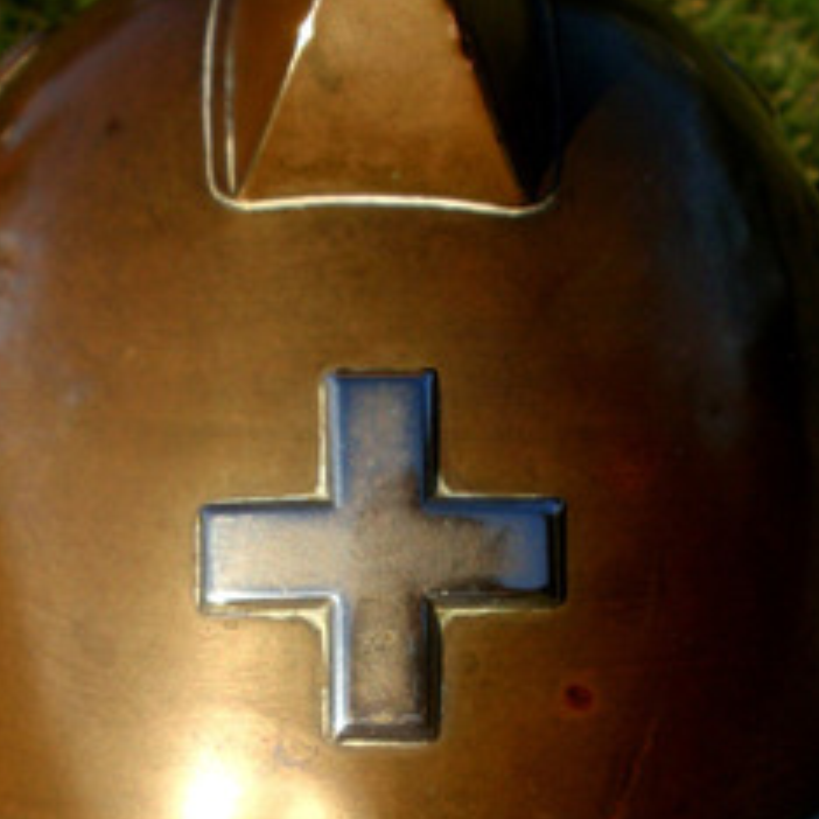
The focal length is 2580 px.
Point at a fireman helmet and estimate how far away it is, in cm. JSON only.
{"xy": [379, 712], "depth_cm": 43.1}
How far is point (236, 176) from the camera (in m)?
0.443
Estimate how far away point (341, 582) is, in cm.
43.0
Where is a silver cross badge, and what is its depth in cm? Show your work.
Pixel: (379, 554)
Opposite edges: (365, 740), (393, 372)
Apparent span = √((393 − 365)² + (740 − 372)²) = 369 px
Physical span ≈ 6.1 cm
Depth = focal length × physical span ÷ apparent span = 2580 × 6.1 ÷ 369 = 42.7 cm
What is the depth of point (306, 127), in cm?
43.2
